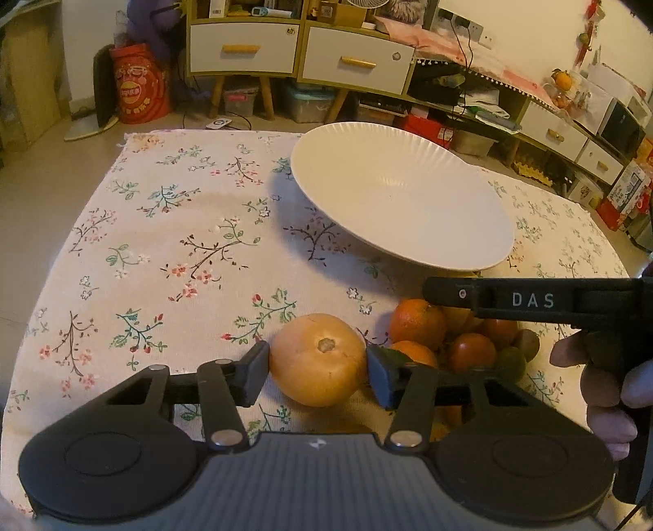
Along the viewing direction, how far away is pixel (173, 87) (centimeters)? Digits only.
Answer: 94.6
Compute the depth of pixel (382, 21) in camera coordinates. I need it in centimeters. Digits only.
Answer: 76.6
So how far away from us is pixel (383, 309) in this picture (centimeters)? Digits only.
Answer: 21.1
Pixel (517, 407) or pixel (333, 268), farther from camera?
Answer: pixel (333, 268)
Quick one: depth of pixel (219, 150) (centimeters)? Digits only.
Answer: 29.4
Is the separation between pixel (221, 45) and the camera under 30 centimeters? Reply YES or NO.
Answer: NO.
